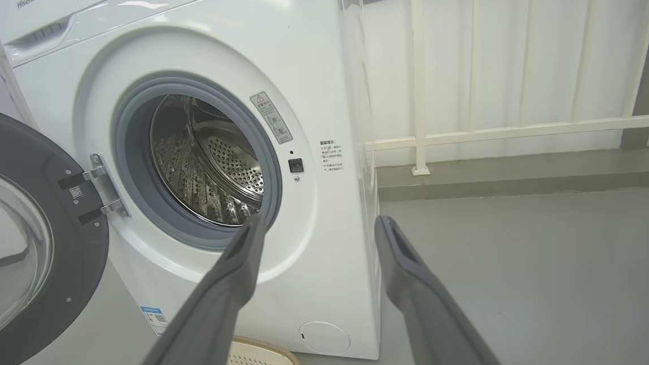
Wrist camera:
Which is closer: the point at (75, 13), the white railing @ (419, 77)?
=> point at (75, 13)
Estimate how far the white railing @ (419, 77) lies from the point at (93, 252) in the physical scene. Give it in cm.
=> 109.7
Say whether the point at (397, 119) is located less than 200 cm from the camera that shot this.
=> yep
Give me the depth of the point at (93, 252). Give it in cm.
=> 49.8
